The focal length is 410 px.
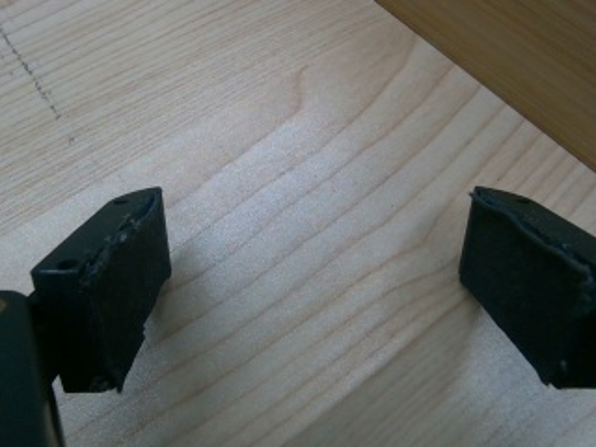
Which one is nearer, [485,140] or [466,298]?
[466,298]

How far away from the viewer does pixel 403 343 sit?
9.6 centimetres

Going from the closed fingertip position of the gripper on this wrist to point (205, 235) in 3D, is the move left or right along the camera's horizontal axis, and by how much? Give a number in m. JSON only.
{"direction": "left", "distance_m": 0.027}

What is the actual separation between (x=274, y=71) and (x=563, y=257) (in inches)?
3.87

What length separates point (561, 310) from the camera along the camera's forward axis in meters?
0.068

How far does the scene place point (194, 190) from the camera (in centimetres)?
11.2

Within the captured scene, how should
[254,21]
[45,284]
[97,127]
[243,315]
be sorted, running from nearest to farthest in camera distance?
1. [45,284]
2. [243,315]
3. [97,127]
4. [254,21]

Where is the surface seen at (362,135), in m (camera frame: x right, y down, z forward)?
(0.019, -0.026, 0.121)

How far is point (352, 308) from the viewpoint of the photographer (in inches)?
3.92

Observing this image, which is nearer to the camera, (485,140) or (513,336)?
(513,336)

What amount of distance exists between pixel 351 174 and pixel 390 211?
1.5 centimetres

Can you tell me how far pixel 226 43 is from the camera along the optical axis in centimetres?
13.5

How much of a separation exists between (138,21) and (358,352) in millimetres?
130

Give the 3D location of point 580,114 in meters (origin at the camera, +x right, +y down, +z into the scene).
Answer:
(0.076, -0.030, 0.110)

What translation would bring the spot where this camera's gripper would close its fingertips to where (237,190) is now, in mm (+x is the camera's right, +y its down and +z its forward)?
(-19, -5, 4)

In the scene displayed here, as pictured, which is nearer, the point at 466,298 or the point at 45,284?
the point at 45,284

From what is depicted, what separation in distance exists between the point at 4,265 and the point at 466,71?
0.146 metres

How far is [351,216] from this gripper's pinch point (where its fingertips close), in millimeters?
13

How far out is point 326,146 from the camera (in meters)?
0.119

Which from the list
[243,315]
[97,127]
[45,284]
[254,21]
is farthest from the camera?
[254,21]

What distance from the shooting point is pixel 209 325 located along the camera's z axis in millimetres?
97

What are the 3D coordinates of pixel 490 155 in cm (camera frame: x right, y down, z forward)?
(5.6, -2.0, 11.9)

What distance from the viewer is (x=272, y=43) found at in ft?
0.445

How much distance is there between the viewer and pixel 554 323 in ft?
0.229

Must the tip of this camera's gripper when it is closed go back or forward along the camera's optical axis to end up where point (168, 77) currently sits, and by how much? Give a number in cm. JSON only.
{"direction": "forward", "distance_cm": 2.1}

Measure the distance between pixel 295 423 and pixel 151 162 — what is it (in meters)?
0.079
